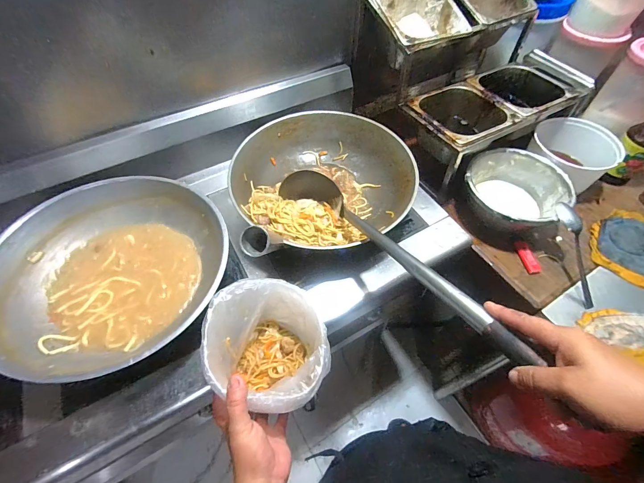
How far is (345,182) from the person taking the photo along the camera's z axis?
0.65 meters

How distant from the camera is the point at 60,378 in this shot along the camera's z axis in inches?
14.42

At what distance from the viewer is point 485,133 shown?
594 millimetres

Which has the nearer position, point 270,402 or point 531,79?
point 270,402

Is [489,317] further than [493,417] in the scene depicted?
No

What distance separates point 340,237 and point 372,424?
0.93 meters

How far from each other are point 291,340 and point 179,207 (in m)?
0.32

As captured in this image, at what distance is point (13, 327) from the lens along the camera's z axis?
0.43m

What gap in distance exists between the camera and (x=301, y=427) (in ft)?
3.64

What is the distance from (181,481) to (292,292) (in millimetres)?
1067

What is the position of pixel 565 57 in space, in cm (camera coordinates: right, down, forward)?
(62.6, -47.4, 80.1)

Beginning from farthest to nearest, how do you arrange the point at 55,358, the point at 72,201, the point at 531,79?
the point at 531,79
the point at 72,201
the point at 55,358

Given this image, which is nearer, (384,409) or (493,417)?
(493,417)

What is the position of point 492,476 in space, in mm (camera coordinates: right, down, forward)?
(123, 169, 225)

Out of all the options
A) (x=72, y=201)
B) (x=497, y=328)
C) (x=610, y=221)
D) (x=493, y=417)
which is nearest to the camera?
(x=497, y=328)

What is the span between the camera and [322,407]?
1.14 meters

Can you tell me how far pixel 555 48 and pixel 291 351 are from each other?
3.259 feet

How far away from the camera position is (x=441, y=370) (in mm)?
1206

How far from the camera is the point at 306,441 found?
109.5 centimetres

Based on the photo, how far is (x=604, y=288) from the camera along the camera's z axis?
57.0 centimetres

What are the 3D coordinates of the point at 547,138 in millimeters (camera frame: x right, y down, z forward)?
(556, -253, 768)

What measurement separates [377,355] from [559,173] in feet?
2.96

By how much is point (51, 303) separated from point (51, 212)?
0.15m
